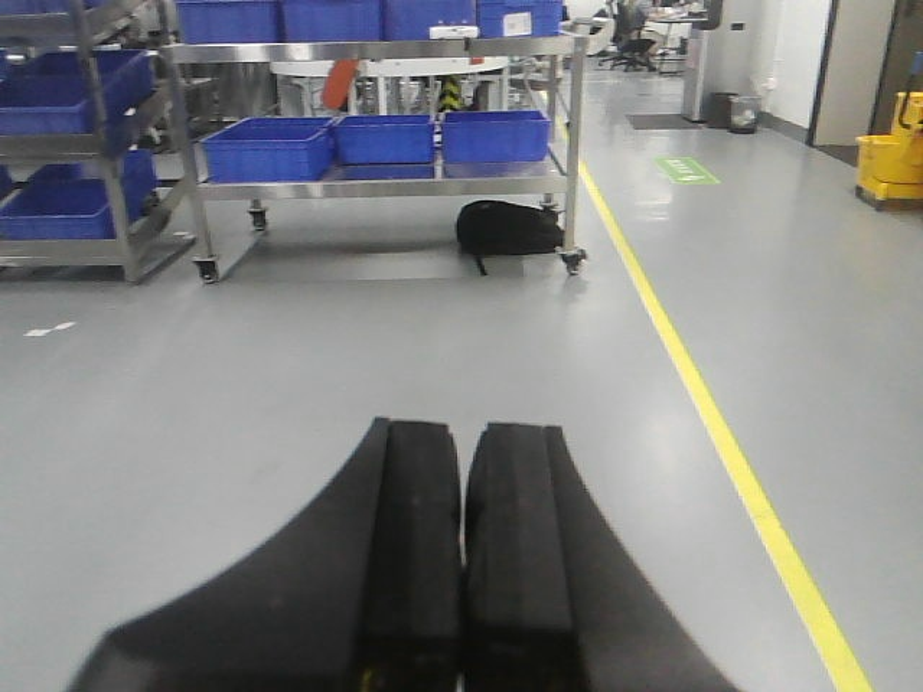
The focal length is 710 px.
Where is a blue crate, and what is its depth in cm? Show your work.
Location: (261, 150)
Endpoints: (205, 151), (333, 148)
Apparent span = √((333 - 205)² + (151 - 148)²) = 128 px
Real span ≈ 50.3 cm
Depth = focal length × real span / apparent span = 710 × 50.3 / 128 = 279.0 cm
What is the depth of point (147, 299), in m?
2.616
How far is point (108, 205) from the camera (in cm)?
272.5
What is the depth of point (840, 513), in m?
1.503
